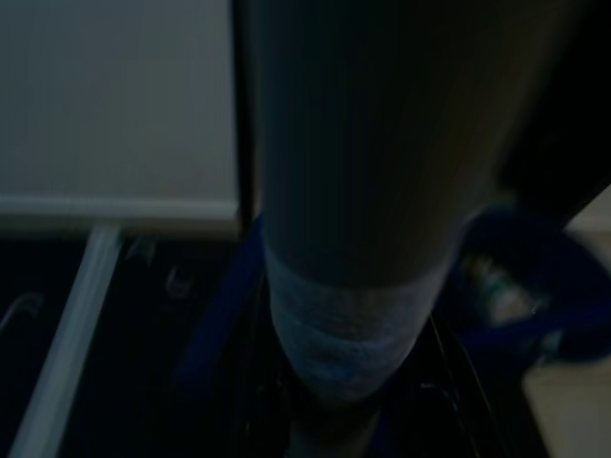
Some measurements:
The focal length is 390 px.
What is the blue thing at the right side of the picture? A round blue container, like a bucket or basket
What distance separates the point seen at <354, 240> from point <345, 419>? Roughly 0.040 m.
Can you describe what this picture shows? A dim, blurry view of a thick grey cylinder with a pale band near its lower end, with a pale wall, a dark floor area and a blue container holding some items behind it.
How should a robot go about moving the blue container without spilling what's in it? Grip it firmly by the rim and keep it upright while moving it slowly.
